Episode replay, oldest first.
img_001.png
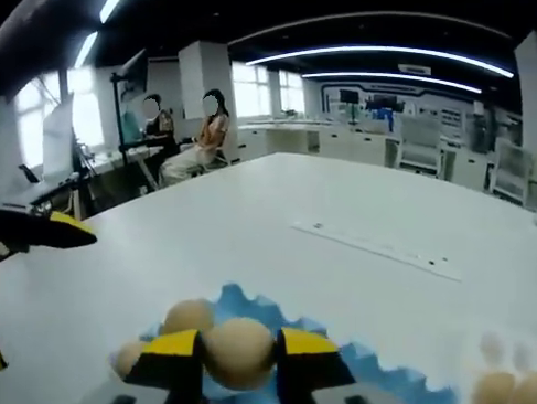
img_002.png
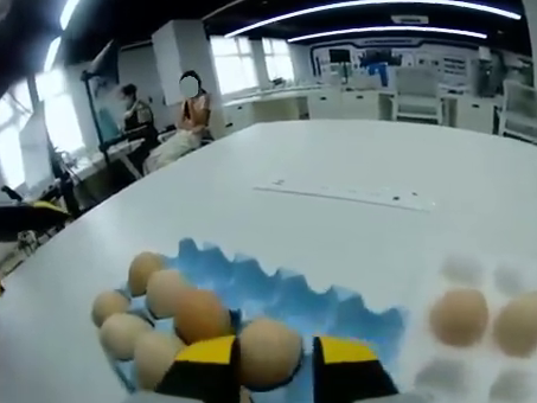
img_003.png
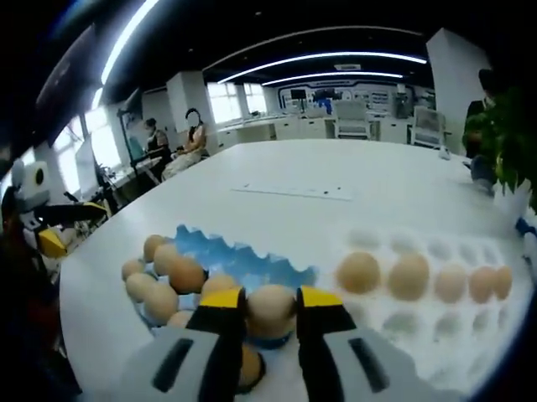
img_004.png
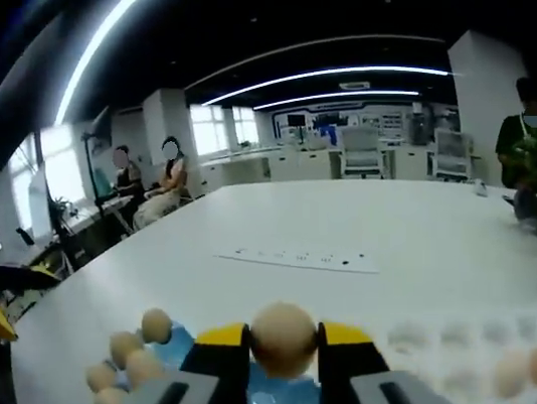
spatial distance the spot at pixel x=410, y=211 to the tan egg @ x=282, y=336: 50.0 cm.
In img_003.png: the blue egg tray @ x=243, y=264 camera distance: 19.5 cm.
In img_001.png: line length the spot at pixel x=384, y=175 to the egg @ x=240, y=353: 74.9 cm.
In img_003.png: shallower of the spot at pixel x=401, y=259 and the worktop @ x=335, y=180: The spot at pixel x=401, y=259.
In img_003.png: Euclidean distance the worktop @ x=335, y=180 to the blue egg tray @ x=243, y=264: 30.4 cm.
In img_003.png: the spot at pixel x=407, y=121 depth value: 164.4 cm.
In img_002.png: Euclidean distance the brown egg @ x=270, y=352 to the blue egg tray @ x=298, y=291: 7.2 cm.
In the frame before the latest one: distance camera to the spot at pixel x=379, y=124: 179.6 cm.
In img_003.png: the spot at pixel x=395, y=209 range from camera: 26.0 cm.
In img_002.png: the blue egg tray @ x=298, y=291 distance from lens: 18.2 cm.
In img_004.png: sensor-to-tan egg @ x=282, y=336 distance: 8.8 cm.
